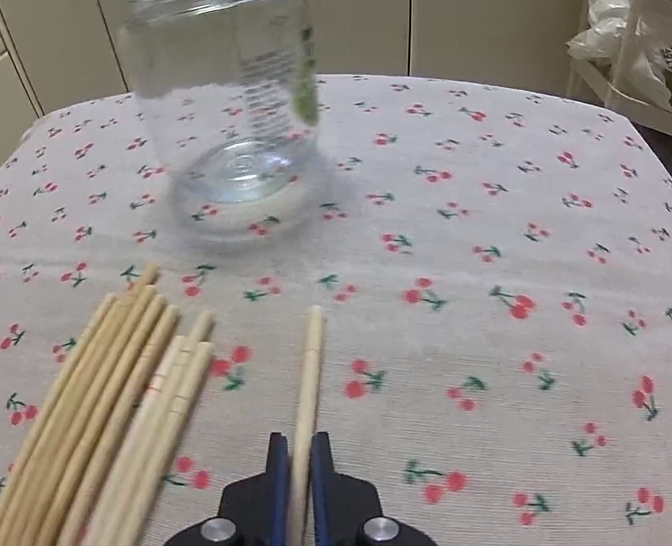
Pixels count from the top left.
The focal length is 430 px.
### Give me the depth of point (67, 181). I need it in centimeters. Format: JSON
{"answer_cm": 23.4}

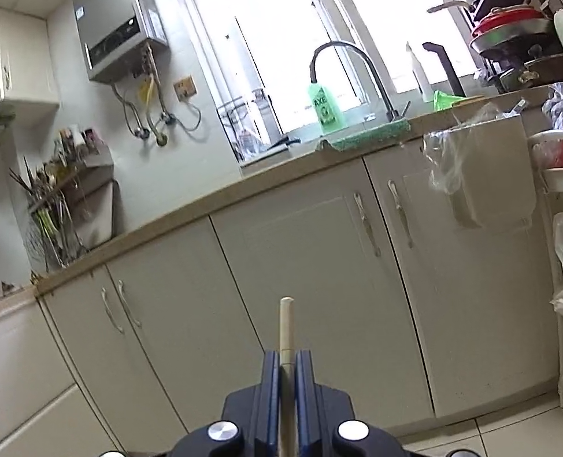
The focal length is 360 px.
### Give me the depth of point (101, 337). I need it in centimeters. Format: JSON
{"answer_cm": 98.0}

